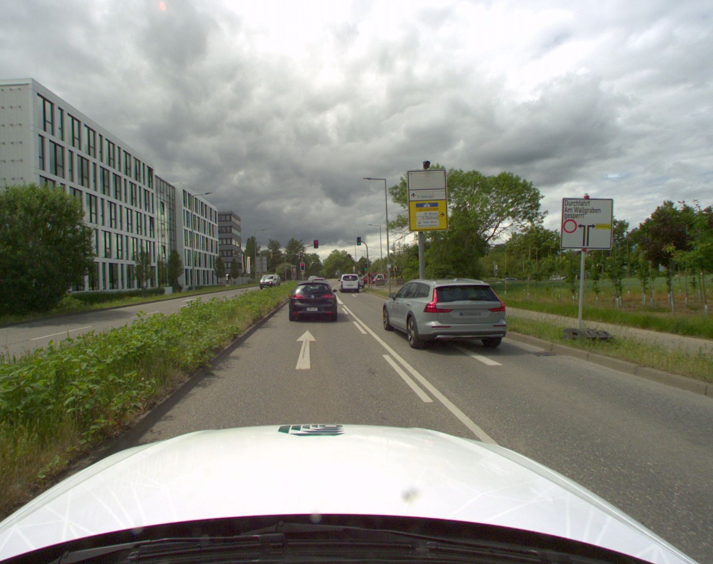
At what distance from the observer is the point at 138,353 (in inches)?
187

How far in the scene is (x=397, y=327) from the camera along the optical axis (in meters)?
10.0

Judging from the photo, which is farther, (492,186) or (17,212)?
(492,186)

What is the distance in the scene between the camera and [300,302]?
13.2m

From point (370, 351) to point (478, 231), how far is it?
32.9 meters

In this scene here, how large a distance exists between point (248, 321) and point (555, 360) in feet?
25.0

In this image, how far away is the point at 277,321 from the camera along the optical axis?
44.4 ft

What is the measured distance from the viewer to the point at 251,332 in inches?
425

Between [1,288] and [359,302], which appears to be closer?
[1,288]

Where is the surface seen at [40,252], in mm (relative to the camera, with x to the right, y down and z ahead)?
(-12896, -1170, 14448)

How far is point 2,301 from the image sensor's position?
1567cm

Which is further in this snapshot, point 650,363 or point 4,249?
point 4,249

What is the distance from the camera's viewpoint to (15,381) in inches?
122

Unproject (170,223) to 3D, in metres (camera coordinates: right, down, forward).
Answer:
(-32.95, -10.18, 65.43)

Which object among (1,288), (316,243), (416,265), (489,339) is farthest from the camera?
(316,243)

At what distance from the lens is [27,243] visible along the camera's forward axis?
15086 millimetres

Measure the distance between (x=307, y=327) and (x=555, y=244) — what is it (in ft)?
22.8

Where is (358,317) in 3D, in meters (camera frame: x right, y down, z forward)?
(-0.04, 1.32, 15.06)

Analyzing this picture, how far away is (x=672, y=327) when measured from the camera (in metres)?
15.2

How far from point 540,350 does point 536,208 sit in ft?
117

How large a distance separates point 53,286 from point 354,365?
1645 centimetres

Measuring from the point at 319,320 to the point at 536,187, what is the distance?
34.1 meters

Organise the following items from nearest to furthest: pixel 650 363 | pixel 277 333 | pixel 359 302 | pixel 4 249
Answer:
1. pixel 650 363
2. pixel 277 333
3. pixel 4 249
4. pixel 359 302
